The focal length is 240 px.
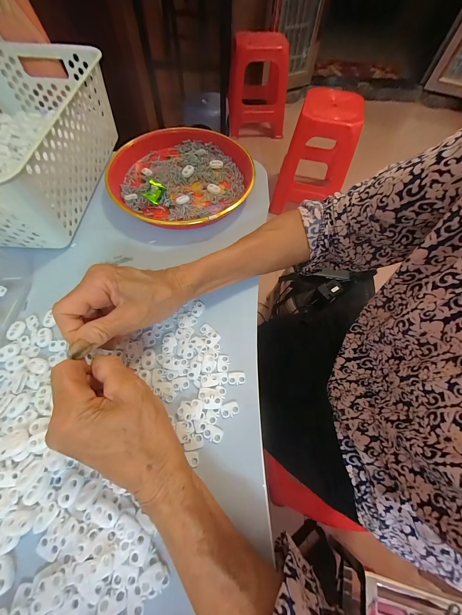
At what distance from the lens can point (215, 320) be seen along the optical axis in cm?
28.7

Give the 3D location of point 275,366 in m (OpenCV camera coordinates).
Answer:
(0.079, 0.107, 0.430)

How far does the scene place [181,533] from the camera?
0.150 m

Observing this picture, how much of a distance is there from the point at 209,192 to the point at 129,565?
16.79 inches

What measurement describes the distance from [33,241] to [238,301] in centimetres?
27.3

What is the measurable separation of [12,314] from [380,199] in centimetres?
42.9

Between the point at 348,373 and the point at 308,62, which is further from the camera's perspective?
the point at 308,62

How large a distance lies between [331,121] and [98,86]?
1.062m

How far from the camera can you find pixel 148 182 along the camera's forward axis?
38.2cm

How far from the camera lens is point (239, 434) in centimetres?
22.8

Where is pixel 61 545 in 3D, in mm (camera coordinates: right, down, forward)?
(-130, 183, 183)

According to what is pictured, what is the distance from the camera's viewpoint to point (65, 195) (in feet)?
1.019

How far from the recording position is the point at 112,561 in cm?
17.6

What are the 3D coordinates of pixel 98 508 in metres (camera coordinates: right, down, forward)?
(-0.105, 0.160, 0.190)

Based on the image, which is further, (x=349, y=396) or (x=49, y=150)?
(x=349, y=396)

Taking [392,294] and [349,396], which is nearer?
[392,294]

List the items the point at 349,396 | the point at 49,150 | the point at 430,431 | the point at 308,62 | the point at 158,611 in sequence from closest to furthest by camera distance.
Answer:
the point at 158,611 → the point at 430,431 → the point at 49,150 → the point at 349,396 → the point at 308,62

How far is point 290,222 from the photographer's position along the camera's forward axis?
292 millimetres

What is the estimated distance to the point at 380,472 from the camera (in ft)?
0.925

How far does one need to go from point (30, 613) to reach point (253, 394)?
0.722 feet

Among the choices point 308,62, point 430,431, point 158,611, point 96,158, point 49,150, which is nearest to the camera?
point 158,611

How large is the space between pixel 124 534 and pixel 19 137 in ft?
1.716

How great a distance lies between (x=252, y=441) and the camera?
227 millimetres
